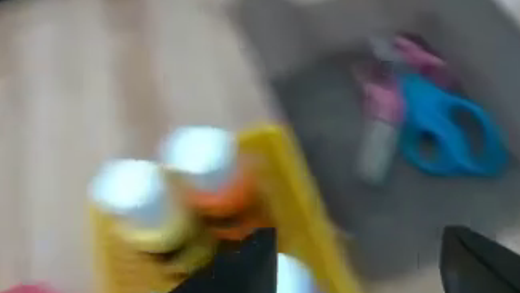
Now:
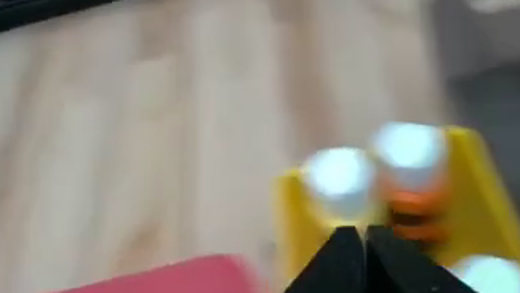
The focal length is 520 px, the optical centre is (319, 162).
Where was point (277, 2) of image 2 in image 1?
[113, 10]
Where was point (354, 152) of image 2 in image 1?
[141, 164]
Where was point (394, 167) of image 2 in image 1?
[191, 173]
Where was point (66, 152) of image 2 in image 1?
out of view
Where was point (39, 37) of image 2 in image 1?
out of view
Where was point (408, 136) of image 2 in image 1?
[194, 142]
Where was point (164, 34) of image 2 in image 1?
out of view
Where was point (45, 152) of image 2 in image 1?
out of view
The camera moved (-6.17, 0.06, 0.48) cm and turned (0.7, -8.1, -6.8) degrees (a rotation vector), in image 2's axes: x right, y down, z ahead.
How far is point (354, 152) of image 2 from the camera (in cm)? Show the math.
Match in image 1: (141, 164)
Lens distortion: small
Corrected for the turn = (141, 164) rotated by (-0.7, 8.1, 6.8) degrees = (220, 154)
Shift in x = 220 - 354 = -134 px
Pixels from centre = 220 - 319 = -99 px
Depth = (focal length * move right - pixels from centre * move ahead) / shift = (520 * (-6.17) - (-99) * 0.48) / (-134) = (-3208.4 - (-47.52)) / (-134) = -3160.88 / (-134) = 23.6 cm
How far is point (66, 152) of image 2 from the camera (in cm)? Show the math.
Match in image 1: out of view, so can't triangulate
Depth by eye ≈ 41.9 cm
